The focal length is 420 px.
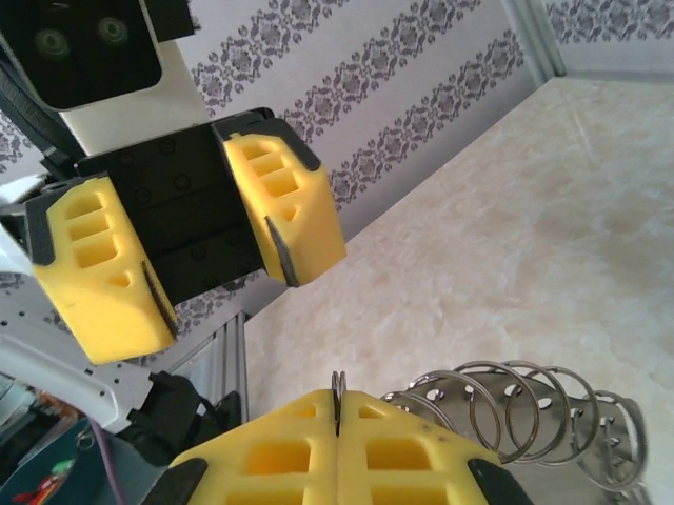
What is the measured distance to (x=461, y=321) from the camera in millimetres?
461

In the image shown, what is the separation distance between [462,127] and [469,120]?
17 mm

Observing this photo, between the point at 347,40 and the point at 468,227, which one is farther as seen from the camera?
the point at 347,40

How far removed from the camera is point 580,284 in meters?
0.402

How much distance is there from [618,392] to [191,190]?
33.9cm

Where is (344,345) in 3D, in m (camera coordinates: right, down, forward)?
(0.010, 0.119, 0.556)

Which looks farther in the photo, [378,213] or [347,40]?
[378,213]

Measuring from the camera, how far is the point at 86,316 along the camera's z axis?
0.107 m

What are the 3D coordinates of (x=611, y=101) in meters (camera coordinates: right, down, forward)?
(0.379, -0.215, 0.566)

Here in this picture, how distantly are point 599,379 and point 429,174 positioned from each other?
0.527m

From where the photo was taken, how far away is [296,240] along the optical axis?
0.113m

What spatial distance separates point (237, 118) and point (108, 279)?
8.6 centimetres

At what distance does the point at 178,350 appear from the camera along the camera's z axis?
0.825 meters

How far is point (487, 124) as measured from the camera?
773 millimetres

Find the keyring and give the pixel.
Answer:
[521, 408]

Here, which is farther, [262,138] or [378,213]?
[378,213]

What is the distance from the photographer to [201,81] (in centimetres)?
63.7

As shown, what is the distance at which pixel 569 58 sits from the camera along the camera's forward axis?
27.43 inches
